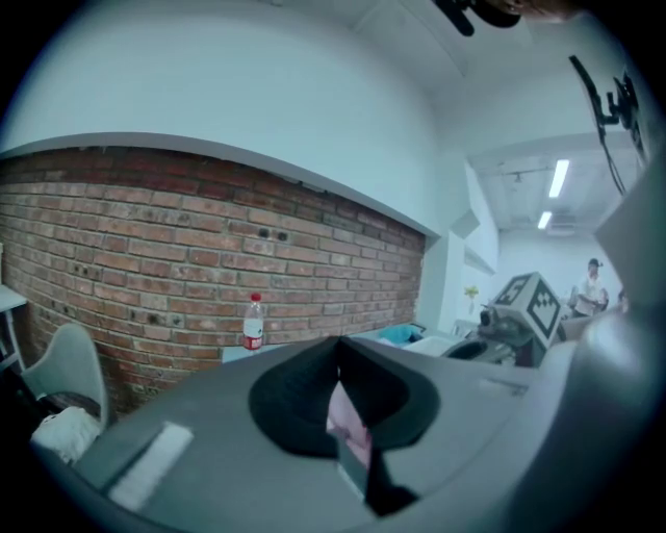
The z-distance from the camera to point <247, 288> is 53 centimeters.
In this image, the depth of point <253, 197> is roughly 52 centimeters.
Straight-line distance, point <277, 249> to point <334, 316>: 42 centimeters.
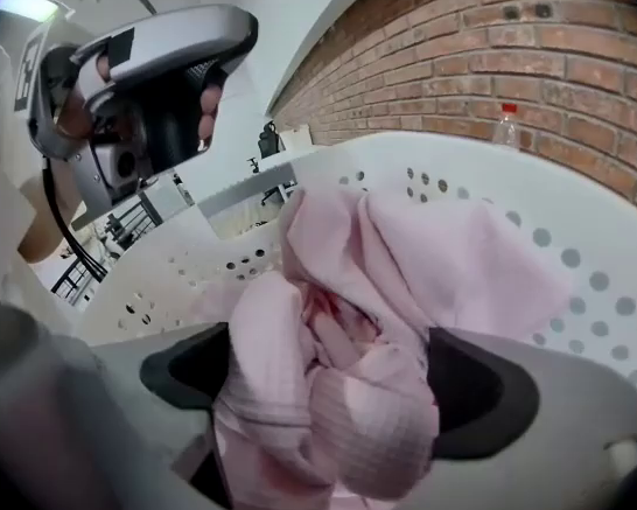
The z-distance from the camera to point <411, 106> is 46 centimeters.
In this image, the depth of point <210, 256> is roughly 14 centimeters.
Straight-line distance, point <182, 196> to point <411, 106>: 439 centimeters.
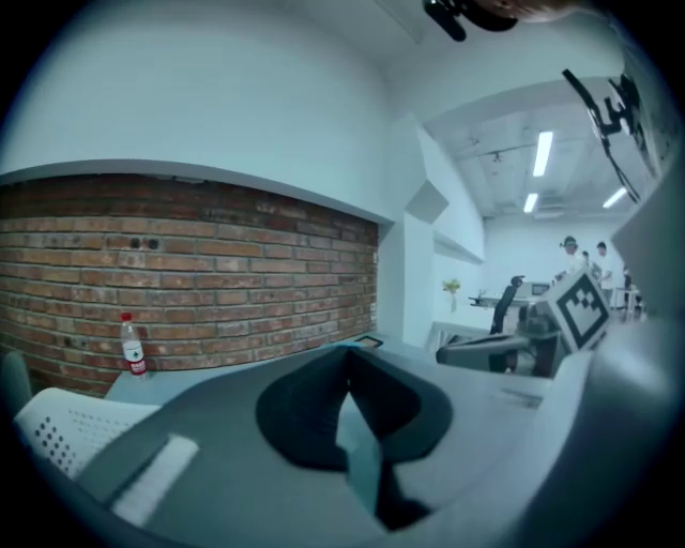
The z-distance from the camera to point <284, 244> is 64 centimeters.
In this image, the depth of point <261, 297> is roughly 58 centimeters.
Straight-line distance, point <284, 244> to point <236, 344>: 44 centimeters.
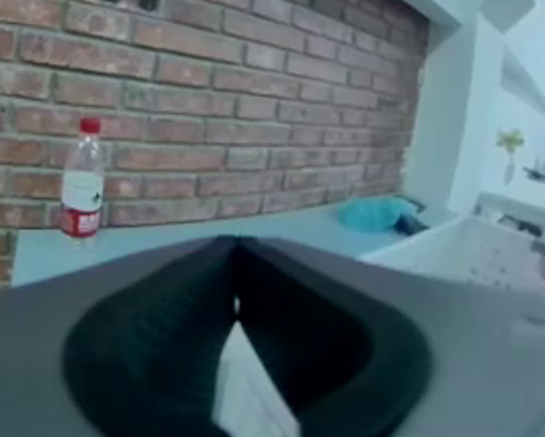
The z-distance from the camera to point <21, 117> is 38 centimeters.
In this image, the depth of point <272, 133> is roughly 71 centimeters.
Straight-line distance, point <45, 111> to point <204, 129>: 31 centimeters.
